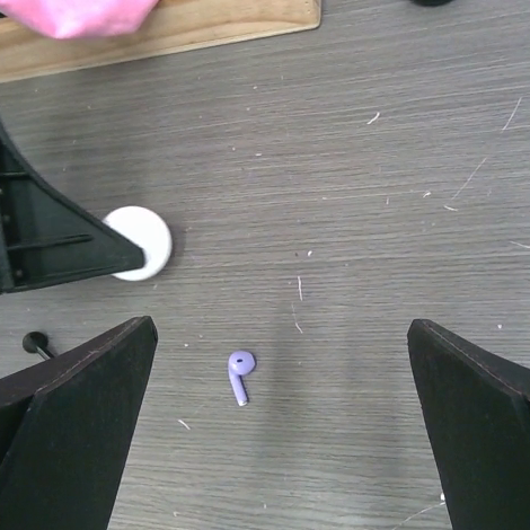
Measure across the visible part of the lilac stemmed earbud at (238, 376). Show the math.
Actual span: about 2.8 cm
Endpoints: (235, 396), (244, 351)
Span in the image = sqrt((244 - 235)^2 + (396 - 351)^2) = 46 px
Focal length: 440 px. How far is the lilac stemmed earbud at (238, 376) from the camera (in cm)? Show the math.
Distance from the camera = focal length * actual span / span in the image = 440 * 2.8 / 46 = 26.8 cm
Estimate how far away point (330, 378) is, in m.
0.269
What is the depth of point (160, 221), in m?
0.307
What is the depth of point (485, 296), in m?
0.264
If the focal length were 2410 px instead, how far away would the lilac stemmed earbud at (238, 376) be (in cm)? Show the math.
Distance from the camera = focal length * actual span / span in the image = 2410 * 2.8 / 46 = 146.7 cm
